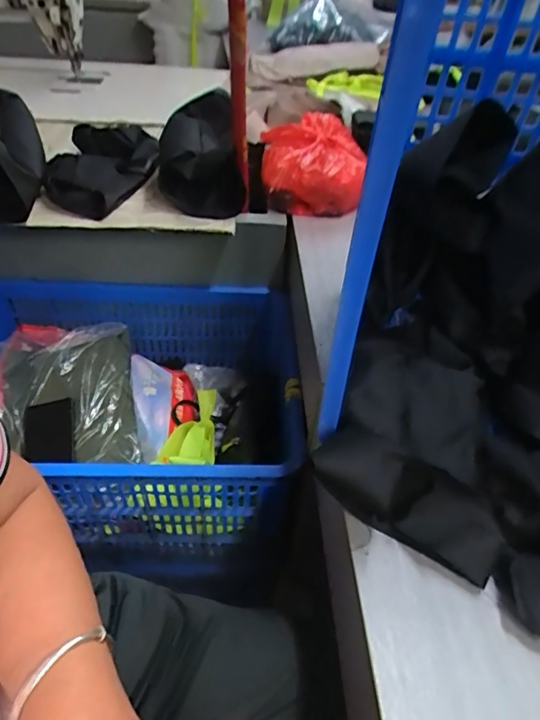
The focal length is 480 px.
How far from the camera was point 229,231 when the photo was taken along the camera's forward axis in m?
0.768

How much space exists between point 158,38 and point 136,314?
138.2 cm

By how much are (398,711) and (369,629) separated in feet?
0.171

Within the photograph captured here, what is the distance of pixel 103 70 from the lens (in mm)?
1284

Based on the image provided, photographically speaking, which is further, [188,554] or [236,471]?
[188,554]

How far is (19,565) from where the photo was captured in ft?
1.004

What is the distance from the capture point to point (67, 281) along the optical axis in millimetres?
876

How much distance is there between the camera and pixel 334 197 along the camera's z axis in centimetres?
81.8

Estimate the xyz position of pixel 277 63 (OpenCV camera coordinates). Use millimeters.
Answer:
(23, -868, 1401)

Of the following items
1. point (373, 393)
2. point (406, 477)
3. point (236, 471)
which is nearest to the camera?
point (406, 477)

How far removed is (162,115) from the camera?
114.7cm

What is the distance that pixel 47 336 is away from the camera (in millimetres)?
912

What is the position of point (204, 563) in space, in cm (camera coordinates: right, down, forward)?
(-11.5, 35.5, 83.4)

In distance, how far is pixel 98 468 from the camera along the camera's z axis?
1.988ft

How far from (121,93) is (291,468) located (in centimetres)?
110.4

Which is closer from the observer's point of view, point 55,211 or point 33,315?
point 55,211

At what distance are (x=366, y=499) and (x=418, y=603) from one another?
9.2cm

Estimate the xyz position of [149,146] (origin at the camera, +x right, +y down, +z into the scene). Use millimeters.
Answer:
(-232, -410, 919)

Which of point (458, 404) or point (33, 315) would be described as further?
point (33, 315)

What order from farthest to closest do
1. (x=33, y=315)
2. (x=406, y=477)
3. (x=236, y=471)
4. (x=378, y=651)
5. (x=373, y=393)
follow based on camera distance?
(x=33, y=315) → (x=236, y=471) → (x=373, y=393) → (x=406, y=477) → (x=378, y=651)

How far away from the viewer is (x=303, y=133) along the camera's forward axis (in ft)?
2.893

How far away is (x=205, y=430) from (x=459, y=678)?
0.582 metres

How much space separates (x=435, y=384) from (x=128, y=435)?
1.701 feet
